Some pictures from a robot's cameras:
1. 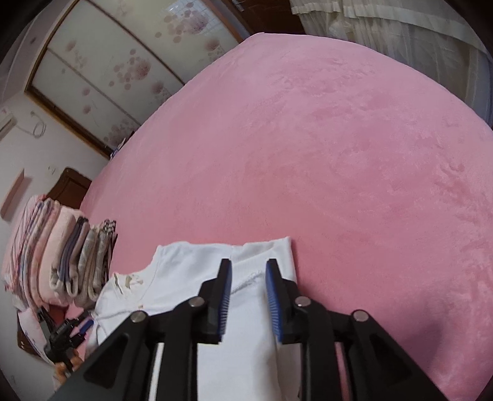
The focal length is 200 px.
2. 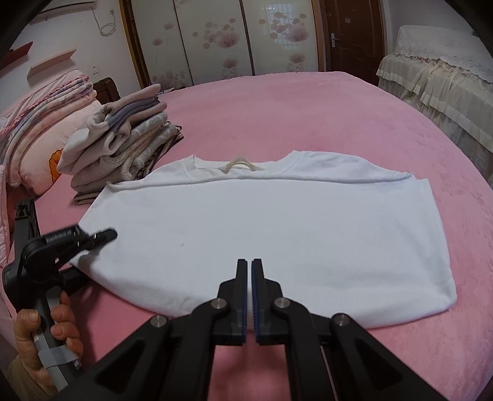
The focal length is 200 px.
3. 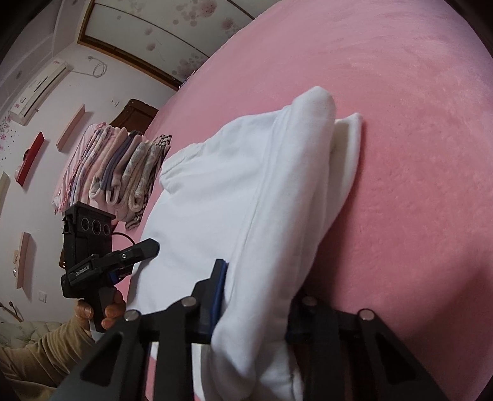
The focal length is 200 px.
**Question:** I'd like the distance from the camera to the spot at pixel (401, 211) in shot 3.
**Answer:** Roughly 59 mm.

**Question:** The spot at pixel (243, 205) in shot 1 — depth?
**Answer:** Roughly 221 mm.

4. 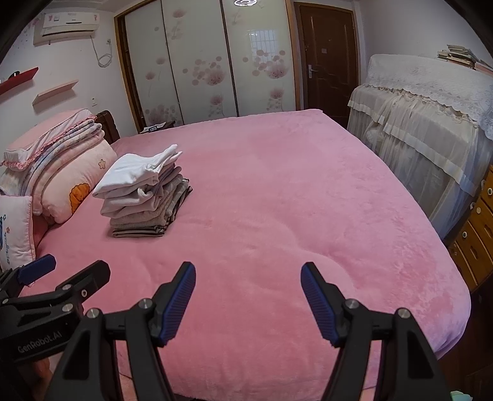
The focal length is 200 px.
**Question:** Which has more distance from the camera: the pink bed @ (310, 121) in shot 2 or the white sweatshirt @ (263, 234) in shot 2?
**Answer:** The pink bed.

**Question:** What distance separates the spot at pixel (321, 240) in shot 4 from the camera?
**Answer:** Roughly 419 mm.

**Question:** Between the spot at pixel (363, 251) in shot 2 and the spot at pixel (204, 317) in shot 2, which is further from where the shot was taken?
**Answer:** The spot at pixel (363, 251) in shot 2.

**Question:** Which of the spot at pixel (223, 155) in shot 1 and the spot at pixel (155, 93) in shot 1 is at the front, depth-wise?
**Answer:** The spot at pixel (223, 155) in shot 1.

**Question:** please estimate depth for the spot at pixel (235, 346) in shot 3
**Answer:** Roughly 57 mm.

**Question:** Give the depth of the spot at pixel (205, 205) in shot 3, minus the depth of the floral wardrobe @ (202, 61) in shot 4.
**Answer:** -1605 mm.

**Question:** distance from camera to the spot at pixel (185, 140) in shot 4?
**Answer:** Roughly 1213 mm.

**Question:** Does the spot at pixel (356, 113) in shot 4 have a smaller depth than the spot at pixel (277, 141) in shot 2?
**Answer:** No.

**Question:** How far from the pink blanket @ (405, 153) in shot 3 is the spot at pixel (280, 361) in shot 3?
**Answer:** Roughly 106 mm.

